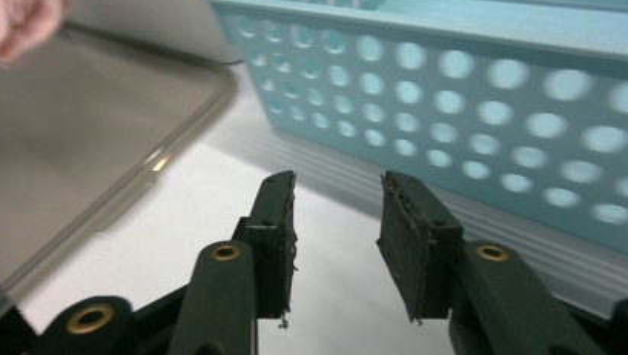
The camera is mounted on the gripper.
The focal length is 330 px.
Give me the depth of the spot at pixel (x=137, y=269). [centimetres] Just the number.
15.5
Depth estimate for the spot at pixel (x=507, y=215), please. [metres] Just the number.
0.143
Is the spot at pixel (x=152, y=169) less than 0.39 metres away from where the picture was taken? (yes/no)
Yes
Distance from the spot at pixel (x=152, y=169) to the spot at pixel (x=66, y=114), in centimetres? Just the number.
11.4
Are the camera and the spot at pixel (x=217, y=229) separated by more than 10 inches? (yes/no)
No
